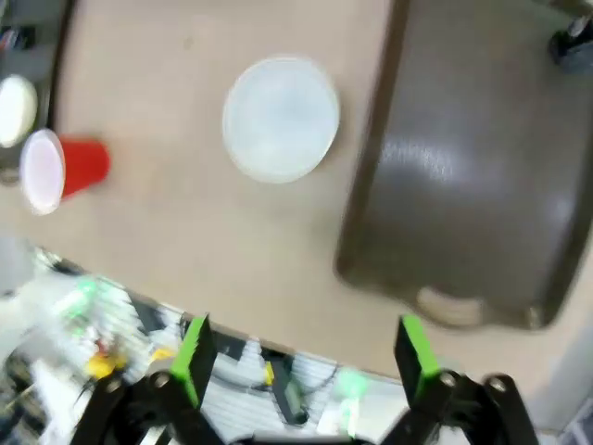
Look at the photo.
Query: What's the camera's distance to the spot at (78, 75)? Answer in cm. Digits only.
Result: 40.8
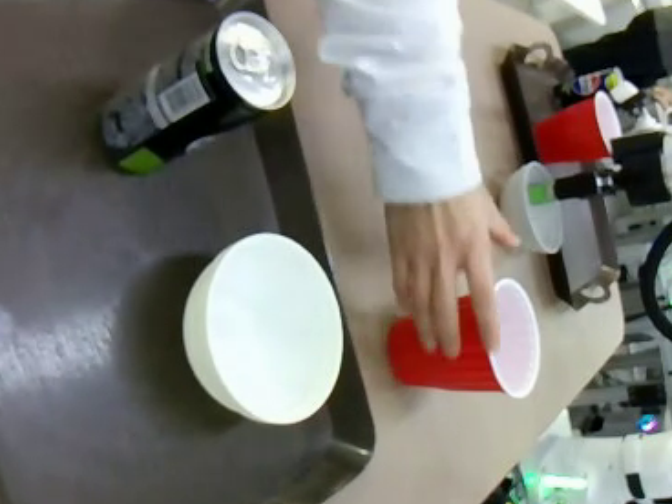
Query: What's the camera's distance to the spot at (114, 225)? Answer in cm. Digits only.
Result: 37.3
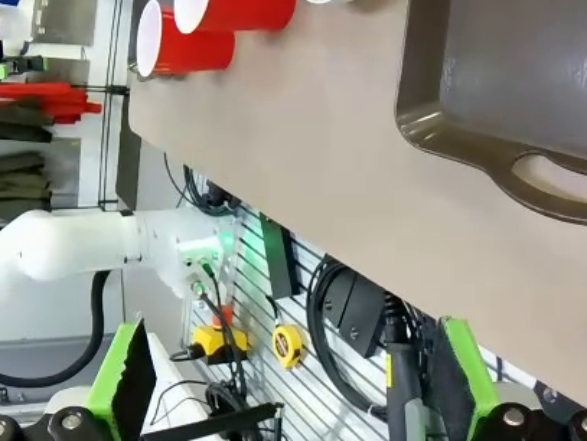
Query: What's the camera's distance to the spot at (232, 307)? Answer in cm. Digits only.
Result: 99.6
